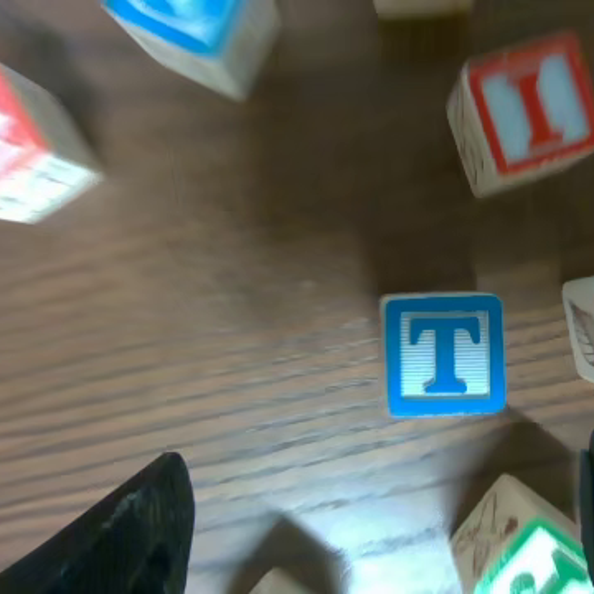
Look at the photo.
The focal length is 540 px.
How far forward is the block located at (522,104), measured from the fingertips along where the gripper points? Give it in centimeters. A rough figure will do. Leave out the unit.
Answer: 7
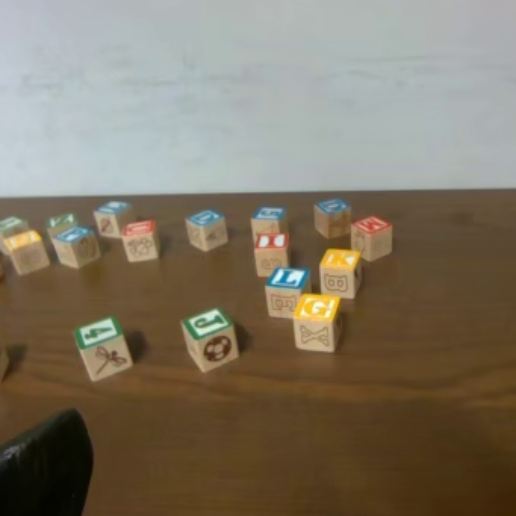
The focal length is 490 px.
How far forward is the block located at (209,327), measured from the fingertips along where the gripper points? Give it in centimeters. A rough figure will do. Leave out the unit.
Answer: 23
